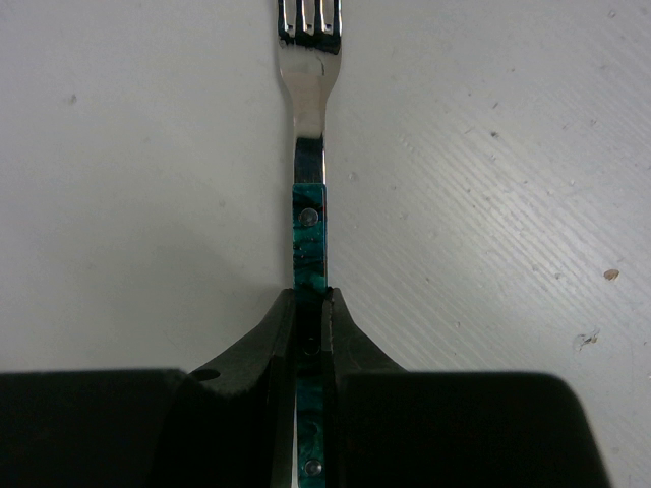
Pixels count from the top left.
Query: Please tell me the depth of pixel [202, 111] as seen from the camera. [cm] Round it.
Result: The camera sees pixel [202, 111] at a depth of 15 cm.
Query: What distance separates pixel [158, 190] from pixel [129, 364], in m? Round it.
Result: From pixel [158, 190] to pixel [129, 364] it is 0.07 m.
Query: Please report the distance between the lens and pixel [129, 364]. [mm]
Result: From the lens, pixel [129, 364] is about 158 mm away.
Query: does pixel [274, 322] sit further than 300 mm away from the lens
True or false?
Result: false
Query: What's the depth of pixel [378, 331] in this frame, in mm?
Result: The depth of pixel [378, 331] is 156 mm.
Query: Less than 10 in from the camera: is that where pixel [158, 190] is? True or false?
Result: true
